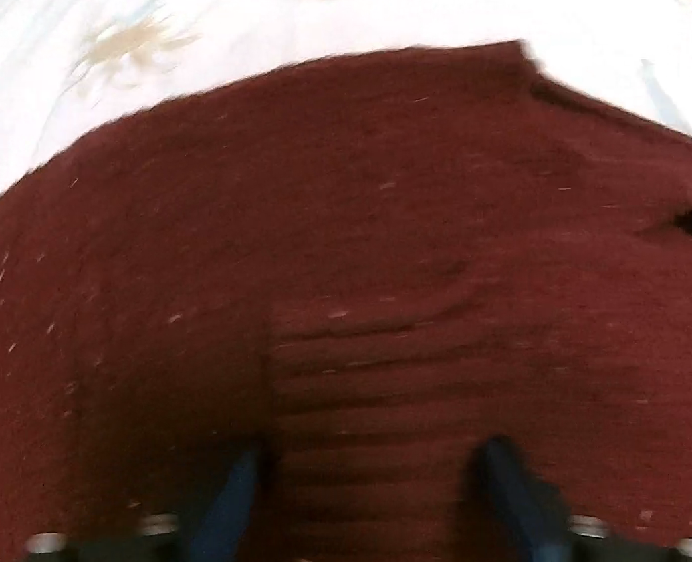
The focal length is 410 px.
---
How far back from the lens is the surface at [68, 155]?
5.7 in

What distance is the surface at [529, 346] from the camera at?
4.7 in

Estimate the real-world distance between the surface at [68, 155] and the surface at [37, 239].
1.6 in

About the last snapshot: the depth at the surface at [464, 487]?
3.8 in

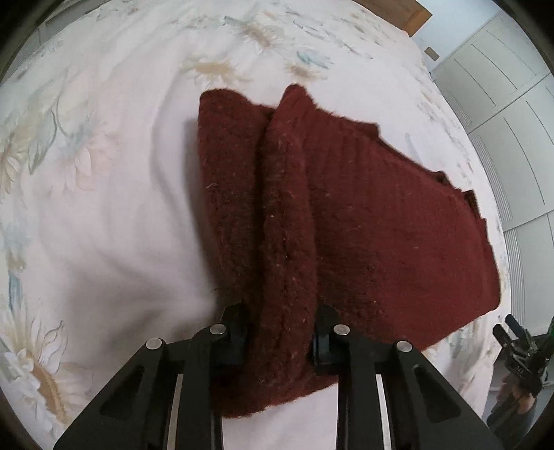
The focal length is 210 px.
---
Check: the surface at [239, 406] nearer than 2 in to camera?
No

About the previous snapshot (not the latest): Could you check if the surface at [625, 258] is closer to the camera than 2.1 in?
No

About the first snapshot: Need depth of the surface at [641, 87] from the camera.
7.1 in

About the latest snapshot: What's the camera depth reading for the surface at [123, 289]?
3.9 in

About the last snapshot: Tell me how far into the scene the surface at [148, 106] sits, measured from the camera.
5.2 in

